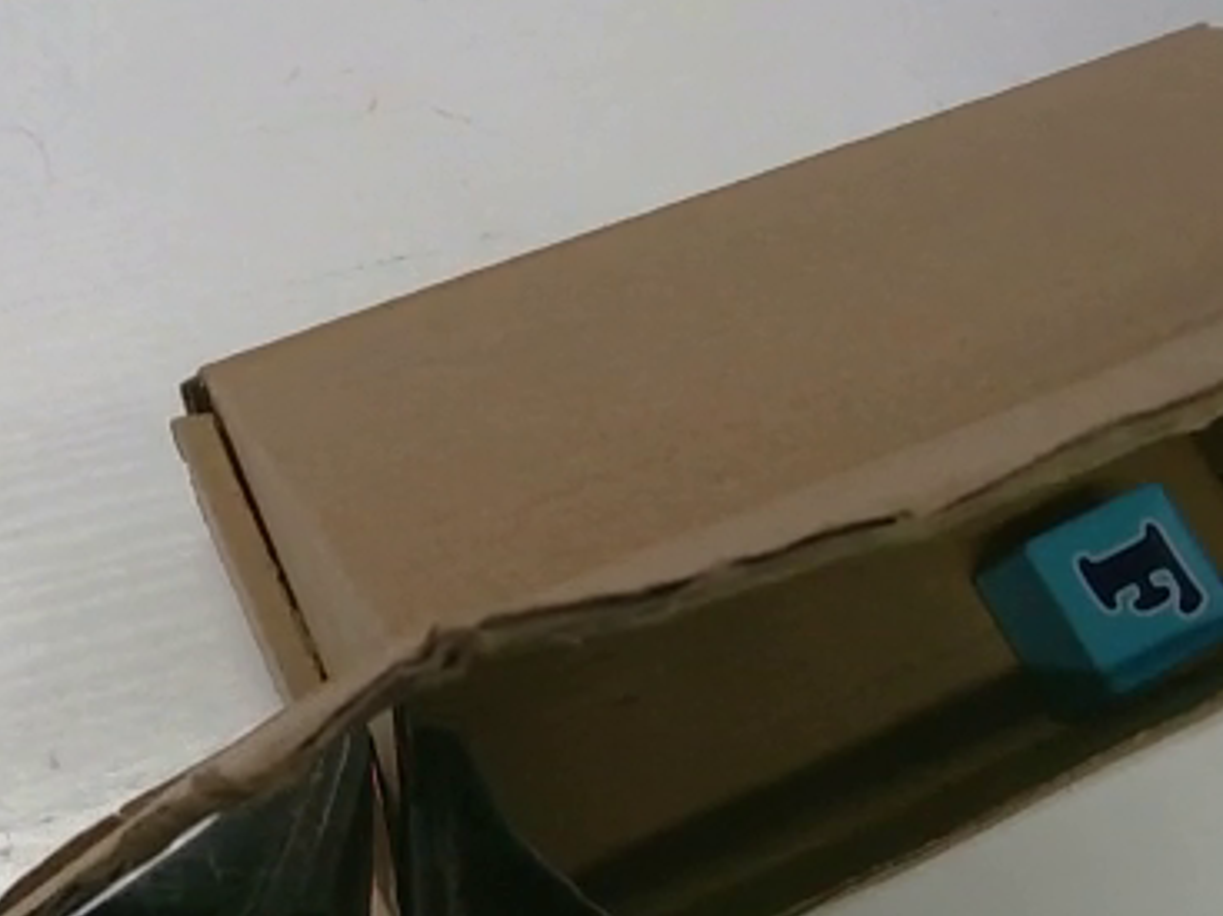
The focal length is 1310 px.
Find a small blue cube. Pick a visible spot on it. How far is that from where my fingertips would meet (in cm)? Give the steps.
Where the fingertips would meet: at (390, 744), depth: about 15.0 cm
Small blue cube: at (1108, 597), depth: about 21.1 cm
Forward = object depth - fingertip depth = 21.1 - 15.0 = 6.1 cm
Right of the fingertips: about 11.5 cm
Down from the fingertips: about -1.7 cm
Total distance = sqrt(forward^2 + right^2 + down^2) = sqrt(6.1^2 + 11.5^2 + (-1.7)^2) = 13.1 cm
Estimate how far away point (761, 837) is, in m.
0.21
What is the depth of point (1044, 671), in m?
0.22
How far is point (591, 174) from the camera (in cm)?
24.9
